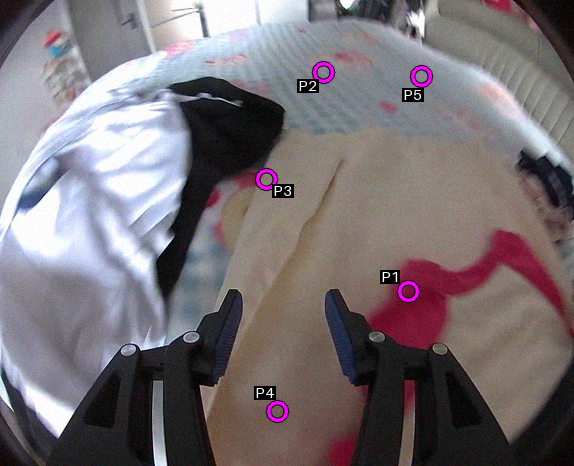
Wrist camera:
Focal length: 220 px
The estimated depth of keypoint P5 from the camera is 15 inches.
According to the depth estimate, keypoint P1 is 6 inches from the camera.
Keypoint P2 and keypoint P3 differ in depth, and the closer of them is keypoint P3.
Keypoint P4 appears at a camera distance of 4 inches.
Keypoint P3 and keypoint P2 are 14 inches apart.
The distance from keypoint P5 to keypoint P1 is 24 inches.
